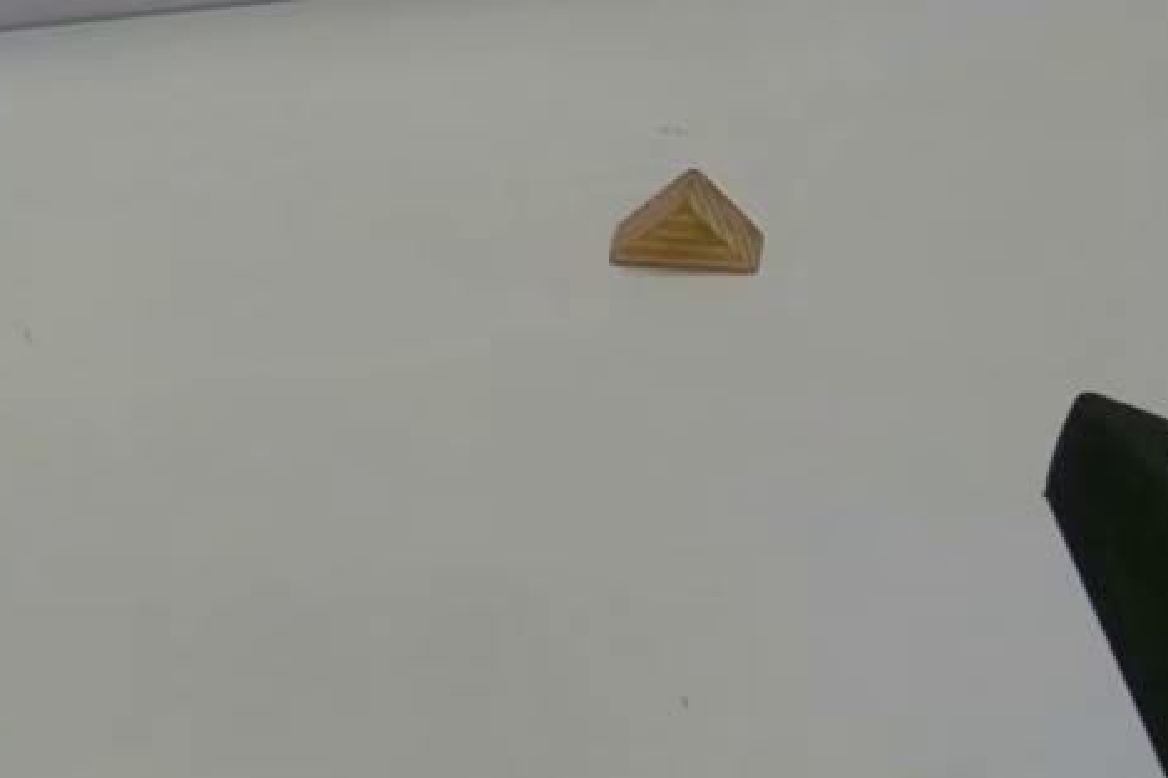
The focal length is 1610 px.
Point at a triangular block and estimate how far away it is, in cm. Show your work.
Location: (689, 232)
Endpoints: (626, 217), (750, 222)
Size in the image = sqrt((750 - 626)^2 + (222 - 217)^2) = 124 px
Physical size ≈ 4.0 cm
Distance = focal length * physical size / size in the image = 1610 * 4.0 / 124 = 51.9 cm
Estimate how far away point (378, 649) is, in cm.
40.5
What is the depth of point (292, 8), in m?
0.710
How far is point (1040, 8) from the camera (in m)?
0.645
